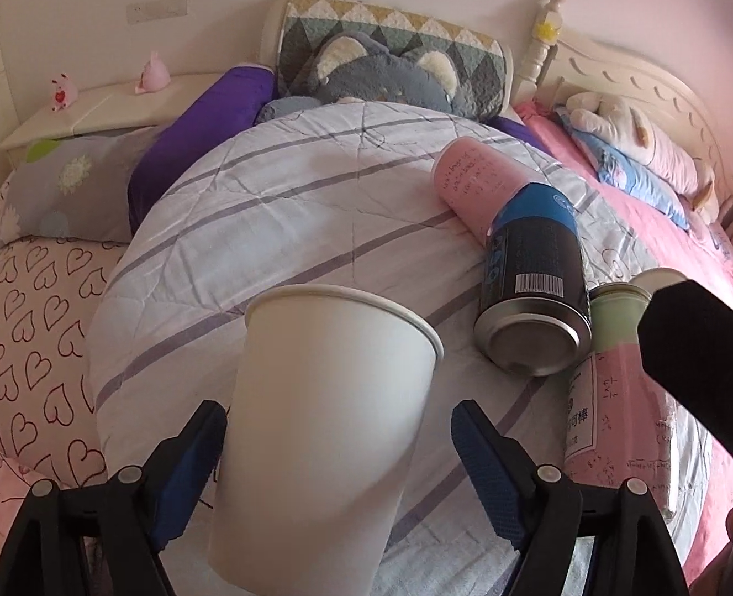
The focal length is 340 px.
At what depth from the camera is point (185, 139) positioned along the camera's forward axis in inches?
19.53

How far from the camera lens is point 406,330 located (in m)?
0.103

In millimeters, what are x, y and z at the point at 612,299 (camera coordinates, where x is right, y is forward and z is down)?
(147, 164, -1)

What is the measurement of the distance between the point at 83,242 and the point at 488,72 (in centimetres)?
124.3

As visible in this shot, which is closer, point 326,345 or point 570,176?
point 326,345

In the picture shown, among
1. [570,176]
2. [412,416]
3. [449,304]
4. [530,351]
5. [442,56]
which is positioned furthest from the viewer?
[442,56]

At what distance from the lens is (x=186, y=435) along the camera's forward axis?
0.080 metres

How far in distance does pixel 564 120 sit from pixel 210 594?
1370 millimetres

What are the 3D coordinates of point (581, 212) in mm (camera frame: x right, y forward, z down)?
(245, 322, -98)

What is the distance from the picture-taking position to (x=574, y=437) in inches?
5.46

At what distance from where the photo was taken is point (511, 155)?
0.355 meters

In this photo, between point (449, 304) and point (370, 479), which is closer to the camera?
point (370, 479)

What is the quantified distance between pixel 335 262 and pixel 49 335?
750 mm

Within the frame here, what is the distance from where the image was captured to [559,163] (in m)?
0.392

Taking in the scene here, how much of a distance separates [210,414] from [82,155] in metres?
0.991

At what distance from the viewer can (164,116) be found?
74.5cm

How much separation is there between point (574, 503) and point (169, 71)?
146.5cm

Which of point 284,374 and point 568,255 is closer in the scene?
point 284,374

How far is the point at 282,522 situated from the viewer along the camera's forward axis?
7.3 centimetres

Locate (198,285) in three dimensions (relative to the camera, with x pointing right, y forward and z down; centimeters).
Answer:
(-9.0, 16.8, -0.8)

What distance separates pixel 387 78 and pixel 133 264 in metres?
0.791

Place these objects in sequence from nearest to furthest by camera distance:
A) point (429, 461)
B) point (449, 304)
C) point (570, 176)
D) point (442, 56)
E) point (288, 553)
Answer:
point (288, 553) < point (429, 461) < point (449, 304) < point (570, 176) < point (442, 56)

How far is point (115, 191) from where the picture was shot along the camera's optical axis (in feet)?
2.077
